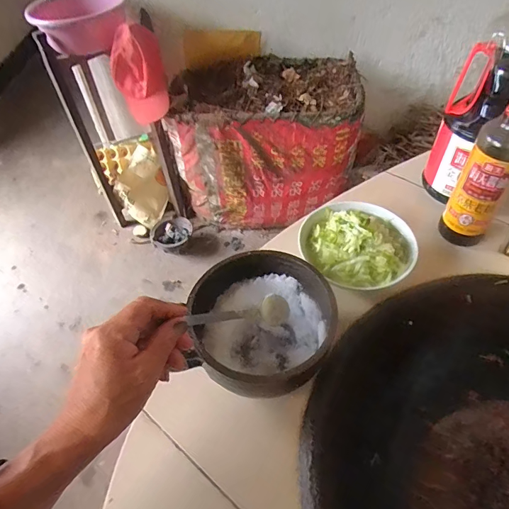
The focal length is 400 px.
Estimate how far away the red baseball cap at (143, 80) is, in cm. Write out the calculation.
Opposite edges: (124, 23), (149, 125)
True span parallel to the image plane: about 33.4 cm
Apparent span = sqrt((149 - 124)^2 + (125 - 23)^2) = 105 px
Distance from the camera = focal length * true span / apparent span = 400 * 33.4 / 105 = 127.2 cm
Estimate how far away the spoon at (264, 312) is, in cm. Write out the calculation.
Opposite edges: (186, 316), (289, 315)
True span parallel to the image plane: about 10.6 cm
Apparent span = sqrt((289 - 186)^2 + (316 - 315)^2) = 103 px
Distance from the camera = focal length * true span / apparent span = 400 * 10.6 / 103 = 41.2 cm
